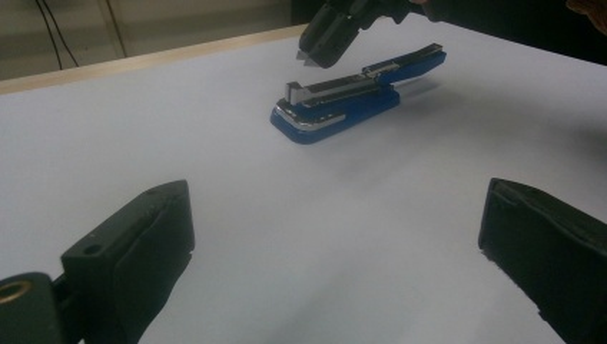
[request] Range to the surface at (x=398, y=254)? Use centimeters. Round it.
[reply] About 18 cm.
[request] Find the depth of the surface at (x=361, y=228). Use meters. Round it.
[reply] About 0.20 m.
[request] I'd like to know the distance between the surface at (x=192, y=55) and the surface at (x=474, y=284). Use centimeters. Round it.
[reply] About 45 cm.
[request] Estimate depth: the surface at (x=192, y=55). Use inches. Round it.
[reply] About 18 in.
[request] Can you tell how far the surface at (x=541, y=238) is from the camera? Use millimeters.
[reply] About 67 mm.
